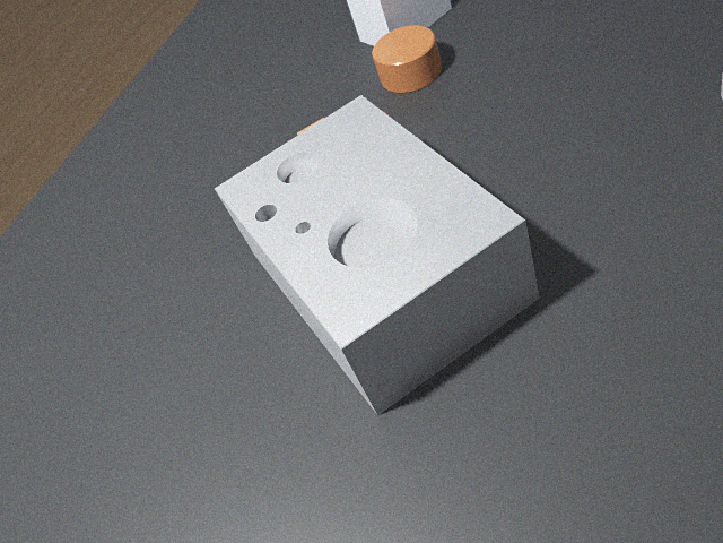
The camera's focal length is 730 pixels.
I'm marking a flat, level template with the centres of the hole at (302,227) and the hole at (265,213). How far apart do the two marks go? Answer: 0.028 m.
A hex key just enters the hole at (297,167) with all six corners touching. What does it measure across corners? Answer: 0.025 m.
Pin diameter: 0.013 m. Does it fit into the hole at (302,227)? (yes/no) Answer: No.
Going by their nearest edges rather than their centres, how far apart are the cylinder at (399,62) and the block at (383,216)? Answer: 0.077 m.
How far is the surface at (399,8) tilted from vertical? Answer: 0 deg.
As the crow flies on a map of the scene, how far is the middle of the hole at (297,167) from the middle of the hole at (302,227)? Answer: 0.049 m.
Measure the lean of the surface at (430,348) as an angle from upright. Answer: 0 deg.
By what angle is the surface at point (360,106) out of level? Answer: 0 deg.
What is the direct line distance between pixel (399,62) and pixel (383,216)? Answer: 0.172 m.
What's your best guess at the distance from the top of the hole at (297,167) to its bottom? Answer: 0.010 m.
